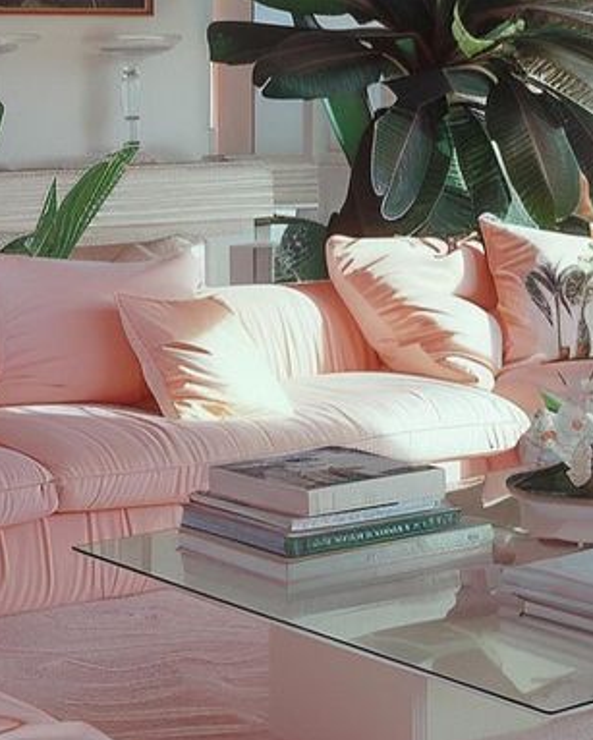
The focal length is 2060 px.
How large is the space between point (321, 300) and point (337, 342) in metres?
0.13

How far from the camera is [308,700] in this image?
3819 mm

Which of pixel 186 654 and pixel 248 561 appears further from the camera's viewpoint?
pixel 186 654

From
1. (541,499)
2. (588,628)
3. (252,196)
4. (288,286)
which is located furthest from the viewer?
(252,196)

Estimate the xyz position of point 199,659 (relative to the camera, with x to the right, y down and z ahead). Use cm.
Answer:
(-21, 62, 444)

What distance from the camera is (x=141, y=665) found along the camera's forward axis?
441 cm

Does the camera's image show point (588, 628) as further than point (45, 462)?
No

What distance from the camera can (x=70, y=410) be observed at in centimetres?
503

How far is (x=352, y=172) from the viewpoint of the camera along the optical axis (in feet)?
22.2

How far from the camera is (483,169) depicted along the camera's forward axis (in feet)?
21.8

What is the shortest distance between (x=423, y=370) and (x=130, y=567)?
6.96ft

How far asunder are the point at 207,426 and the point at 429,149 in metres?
1.75

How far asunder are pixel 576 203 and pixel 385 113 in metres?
0.67

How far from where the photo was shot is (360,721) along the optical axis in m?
3.73

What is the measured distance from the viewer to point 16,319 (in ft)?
17.1

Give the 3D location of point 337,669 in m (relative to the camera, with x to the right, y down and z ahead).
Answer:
(0.07, 0.54, 3.76)

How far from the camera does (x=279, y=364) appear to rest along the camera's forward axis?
5667 mm

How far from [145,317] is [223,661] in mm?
1050

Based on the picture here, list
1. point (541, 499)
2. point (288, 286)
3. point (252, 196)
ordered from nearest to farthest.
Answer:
point (541, 499) < point (288, 286) < point (252, 196)

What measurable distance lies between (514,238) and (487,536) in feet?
7.32

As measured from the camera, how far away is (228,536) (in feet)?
12.0

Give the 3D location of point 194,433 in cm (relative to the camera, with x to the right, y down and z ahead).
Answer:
(-24, 15, 491)
